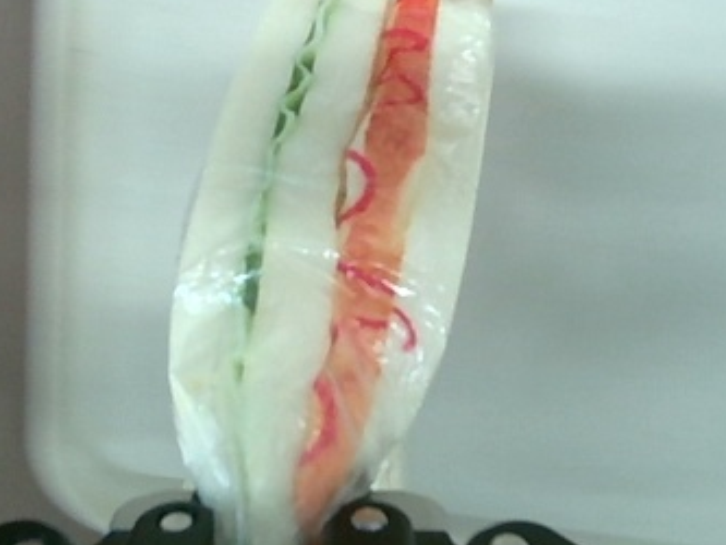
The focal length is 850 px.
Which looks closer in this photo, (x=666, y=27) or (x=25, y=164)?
(x=666, y=27)

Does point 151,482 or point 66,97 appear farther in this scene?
point 151,482

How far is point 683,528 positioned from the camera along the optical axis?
300 millimetres

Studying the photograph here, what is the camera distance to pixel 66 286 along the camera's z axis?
0.901ft

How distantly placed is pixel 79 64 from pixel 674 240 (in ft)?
0.617

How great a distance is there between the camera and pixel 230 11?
23.9 centimetres

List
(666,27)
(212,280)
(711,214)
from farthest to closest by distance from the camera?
(711,214) → (666,27) → (212,280)

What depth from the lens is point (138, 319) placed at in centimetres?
27.8

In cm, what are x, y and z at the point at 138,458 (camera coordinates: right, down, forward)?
(-7.7, 6.3, 29.8)

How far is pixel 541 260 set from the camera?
0.867 feet

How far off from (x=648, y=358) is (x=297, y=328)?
181 mm

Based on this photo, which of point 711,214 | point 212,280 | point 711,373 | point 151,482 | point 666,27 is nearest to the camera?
point 212,280

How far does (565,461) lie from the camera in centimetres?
29.1

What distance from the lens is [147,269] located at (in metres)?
0.271

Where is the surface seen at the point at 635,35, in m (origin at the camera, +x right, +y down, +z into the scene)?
(0.078, -0.068, 0.237)

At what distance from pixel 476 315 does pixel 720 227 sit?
0.260 ft

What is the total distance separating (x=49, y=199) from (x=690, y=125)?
0.197 metres

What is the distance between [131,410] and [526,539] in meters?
0.203

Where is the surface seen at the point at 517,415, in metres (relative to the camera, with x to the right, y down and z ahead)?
(0.051, 0.046, 0.285)

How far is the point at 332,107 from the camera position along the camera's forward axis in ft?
0.453

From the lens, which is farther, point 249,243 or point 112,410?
point 112,410

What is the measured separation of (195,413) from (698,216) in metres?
0.184

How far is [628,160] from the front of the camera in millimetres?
251
